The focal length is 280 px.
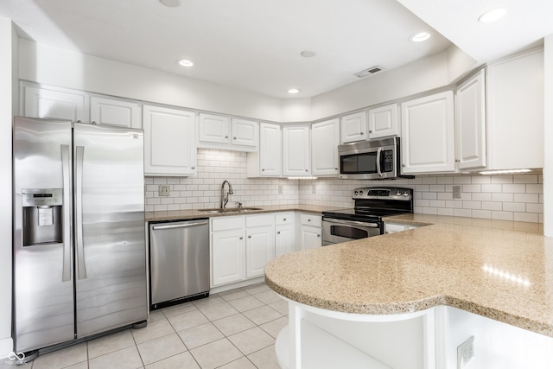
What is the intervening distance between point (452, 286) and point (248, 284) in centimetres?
281

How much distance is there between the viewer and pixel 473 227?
2094 mm

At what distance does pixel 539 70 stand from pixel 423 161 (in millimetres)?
1056

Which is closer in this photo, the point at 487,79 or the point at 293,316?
the point at 293,316

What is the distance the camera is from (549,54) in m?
1.70

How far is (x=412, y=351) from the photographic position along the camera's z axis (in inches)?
37.3

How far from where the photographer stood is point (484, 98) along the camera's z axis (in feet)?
6.88

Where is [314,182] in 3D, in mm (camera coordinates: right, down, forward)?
(594, -27, 4266)

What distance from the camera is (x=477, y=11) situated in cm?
151

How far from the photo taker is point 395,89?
9.61 feet

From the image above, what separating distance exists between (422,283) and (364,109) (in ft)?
8.72

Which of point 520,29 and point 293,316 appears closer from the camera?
point 293,316

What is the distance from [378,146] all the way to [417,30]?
3.81 feet

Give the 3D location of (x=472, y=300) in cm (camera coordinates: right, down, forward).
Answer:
(57, 34, 80)

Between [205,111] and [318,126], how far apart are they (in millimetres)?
1518

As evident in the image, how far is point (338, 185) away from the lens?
392 cm

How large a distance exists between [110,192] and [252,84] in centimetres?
204

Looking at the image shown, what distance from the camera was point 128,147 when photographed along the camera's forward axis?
7.54ft

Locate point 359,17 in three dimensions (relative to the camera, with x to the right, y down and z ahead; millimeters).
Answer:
(609, -1230, 2037)

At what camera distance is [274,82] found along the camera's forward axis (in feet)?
10.9

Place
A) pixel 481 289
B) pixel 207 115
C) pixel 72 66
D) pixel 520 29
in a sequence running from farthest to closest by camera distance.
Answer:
pixel 207 115, pixel 72 66, pixel 520 29, pixel 481 289

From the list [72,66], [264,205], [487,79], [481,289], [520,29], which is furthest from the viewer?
[264,205]
